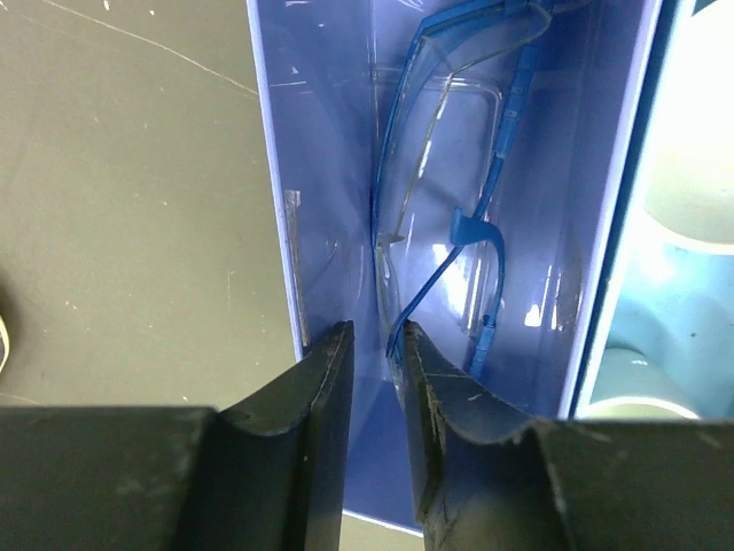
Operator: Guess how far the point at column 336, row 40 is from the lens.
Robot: 0.122 meters
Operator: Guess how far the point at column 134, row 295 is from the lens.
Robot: 0.241 meters
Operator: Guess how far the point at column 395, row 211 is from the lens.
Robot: 0.172 meters
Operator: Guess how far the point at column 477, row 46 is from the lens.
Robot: 0.138 meters
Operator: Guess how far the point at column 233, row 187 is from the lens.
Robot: 0.192 meters
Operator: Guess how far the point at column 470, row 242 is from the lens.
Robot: 0.157 meters
